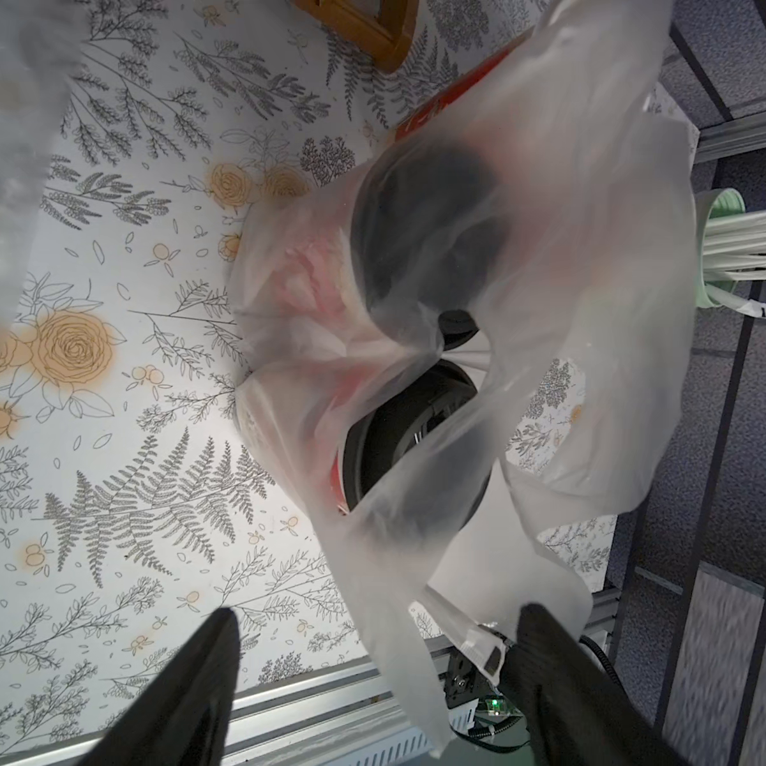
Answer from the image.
Getting the fingertips onto the plastic carrier bag at pixel 355,259 requires moving 0.3 inches to the left, 2.0 inches up and 4.5 inches forward.
